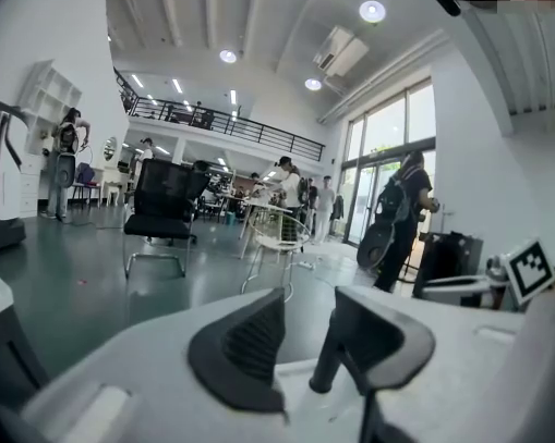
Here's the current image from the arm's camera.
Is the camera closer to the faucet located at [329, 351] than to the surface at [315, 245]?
Yes

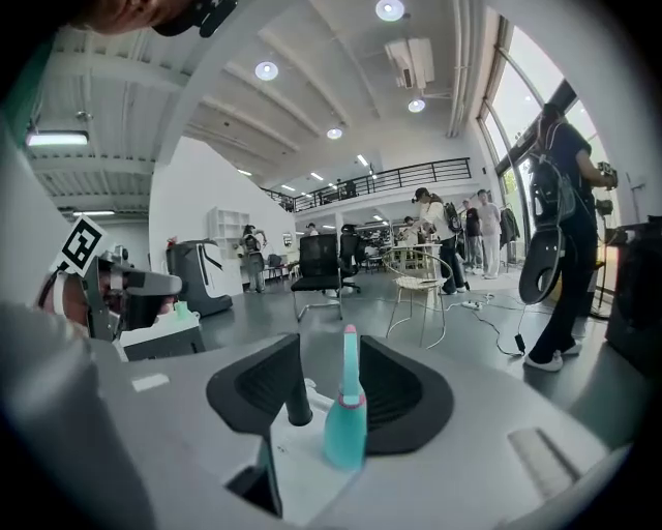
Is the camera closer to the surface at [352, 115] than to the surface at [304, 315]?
No

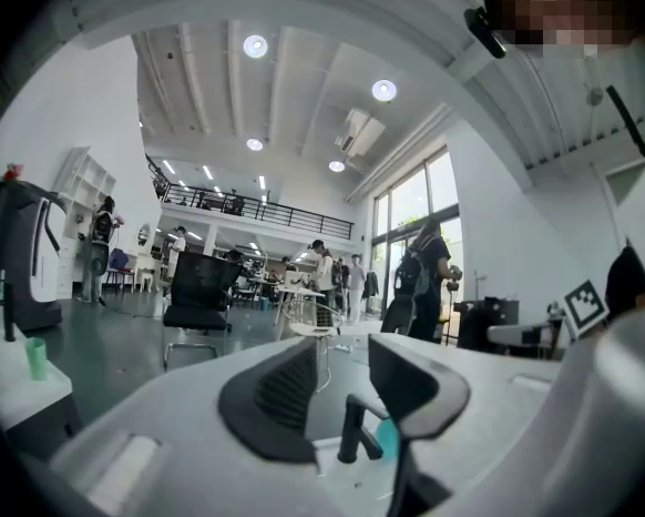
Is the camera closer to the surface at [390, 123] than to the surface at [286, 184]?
Yes

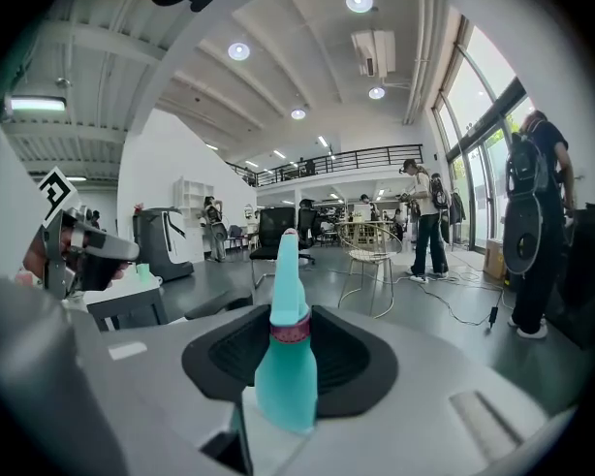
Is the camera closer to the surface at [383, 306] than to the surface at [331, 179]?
Yes

